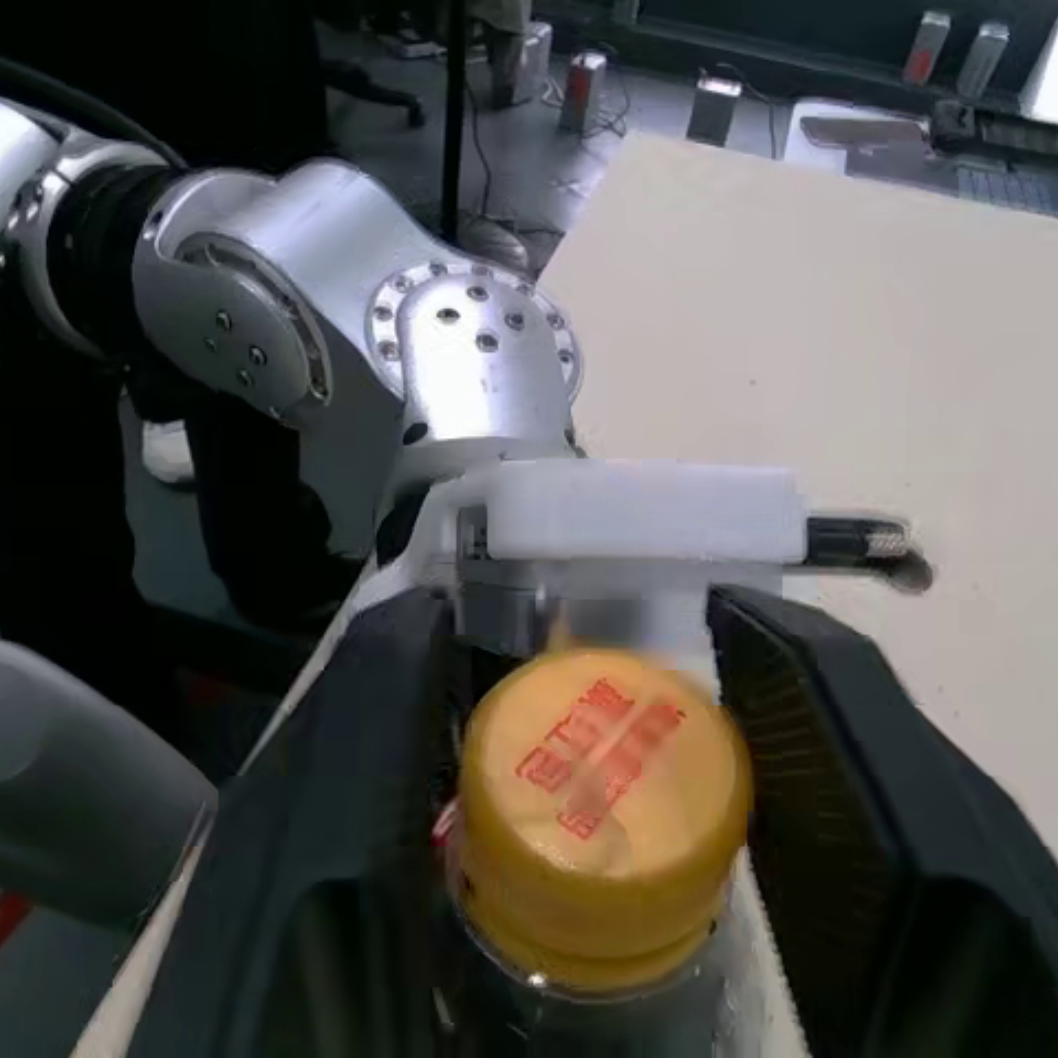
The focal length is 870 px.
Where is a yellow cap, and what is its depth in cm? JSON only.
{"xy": [605, 772], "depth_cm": 7.8}
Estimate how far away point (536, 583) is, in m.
0.106
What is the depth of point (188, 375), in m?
0.269
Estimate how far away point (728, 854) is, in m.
0.076
